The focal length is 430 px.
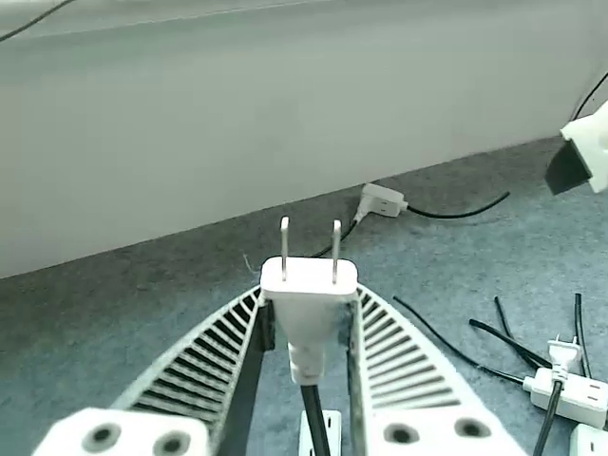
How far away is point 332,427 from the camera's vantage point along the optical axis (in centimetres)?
31.2

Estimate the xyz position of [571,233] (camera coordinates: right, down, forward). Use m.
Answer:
(0.300, 0.006, 0.483)

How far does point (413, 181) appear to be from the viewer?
0.566 metres

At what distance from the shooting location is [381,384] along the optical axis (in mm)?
87

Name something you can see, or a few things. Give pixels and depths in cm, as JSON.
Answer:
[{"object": "plug", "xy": [310, 283], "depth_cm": 12.2}]

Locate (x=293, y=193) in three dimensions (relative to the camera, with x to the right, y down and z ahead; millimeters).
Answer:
(-13, -43, 540)

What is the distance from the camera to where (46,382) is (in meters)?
0.360

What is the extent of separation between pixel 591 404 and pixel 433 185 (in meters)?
0.311

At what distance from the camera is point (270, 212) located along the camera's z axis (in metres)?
0.527

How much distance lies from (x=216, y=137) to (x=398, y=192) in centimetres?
22.3

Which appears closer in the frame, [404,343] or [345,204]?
[404,343]

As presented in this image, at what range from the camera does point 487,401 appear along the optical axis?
1.120ft

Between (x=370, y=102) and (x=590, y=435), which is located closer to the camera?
(x=590, y=435)

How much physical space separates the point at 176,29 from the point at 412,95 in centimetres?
27.7

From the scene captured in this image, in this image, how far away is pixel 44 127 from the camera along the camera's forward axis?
1.240ft

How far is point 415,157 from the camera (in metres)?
0.577

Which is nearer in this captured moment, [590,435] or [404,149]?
[590,435]

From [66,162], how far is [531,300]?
0.462 meters
